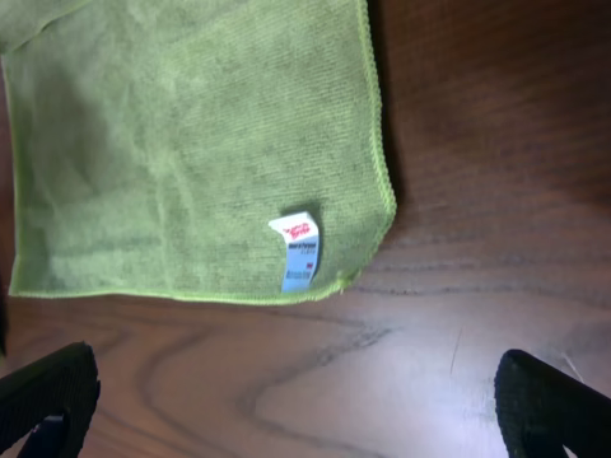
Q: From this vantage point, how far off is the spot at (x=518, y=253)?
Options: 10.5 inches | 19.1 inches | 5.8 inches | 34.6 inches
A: 5.8 inches
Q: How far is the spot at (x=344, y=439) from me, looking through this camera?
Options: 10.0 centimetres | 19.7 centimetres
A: 19.7 centimetres
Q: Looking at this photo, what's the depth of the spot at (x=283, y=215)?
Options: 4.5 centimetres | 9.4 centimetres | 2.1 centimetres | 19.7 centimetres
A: 19.7 centimetres
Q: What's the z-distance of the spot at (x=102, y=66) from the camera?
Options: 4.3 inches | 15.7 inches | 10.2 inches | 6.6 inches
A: 10.2 inches
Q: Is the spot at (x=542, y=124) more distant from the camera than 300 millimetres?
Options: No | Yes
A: No
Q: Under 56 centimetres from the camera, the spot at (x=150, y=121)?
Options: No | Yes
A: Yes
